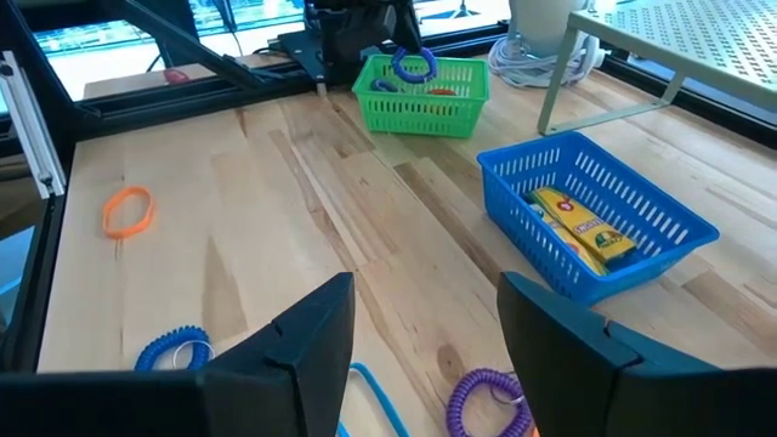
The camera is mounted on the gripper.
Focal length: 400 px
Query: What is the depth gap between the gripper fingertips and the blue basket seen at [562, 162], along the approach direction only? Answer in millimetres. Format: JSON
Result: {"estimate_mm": 280}
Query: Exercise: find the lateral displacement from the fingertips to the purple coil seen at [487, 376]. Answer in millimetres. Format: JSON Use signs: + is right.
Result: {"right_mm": 47}
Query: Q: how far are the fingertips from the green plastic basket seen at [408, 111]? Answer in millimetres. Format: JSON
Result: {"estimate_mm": 371}
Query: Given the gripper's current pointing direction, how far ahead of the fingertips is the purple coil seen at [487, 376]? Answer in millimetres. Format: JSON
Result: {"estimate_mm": 102}
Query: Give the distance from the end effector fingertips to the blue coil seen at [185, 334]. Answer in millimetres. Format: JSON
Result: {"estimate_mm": 235}
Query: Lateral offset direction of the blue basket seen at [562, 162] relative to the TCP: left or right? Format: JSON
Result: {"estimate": "right"}
